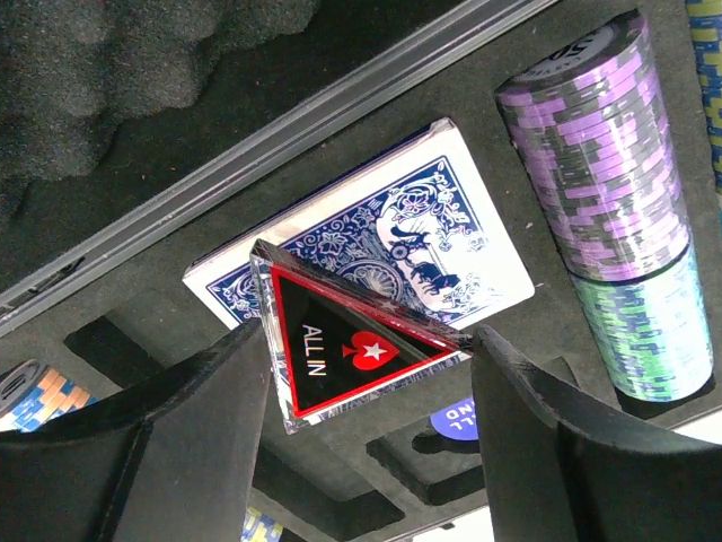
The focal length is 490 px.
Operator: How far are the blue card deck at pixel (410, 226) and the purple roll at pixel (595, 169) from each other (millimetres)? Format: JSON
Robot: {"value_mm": 51}
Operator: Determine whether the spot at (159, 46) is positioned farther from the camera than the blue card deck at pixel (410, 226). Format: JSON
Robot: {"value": false}
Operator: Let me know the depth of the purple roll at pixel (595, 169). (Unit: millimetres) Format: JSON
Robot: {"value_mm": 123}
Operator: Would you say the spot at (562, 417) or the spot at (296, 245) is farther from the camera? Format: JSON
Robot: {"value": "spot at (296, 245)"}
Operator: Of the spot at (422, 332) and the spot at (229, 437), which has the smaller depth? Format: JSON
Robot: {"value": "spot at (229, 437)"}
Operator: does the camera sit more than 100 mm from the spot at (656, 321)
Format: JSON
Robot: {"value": true}
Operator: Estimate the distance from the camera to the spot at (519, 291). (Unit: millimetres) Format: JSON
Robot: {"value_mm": 156}
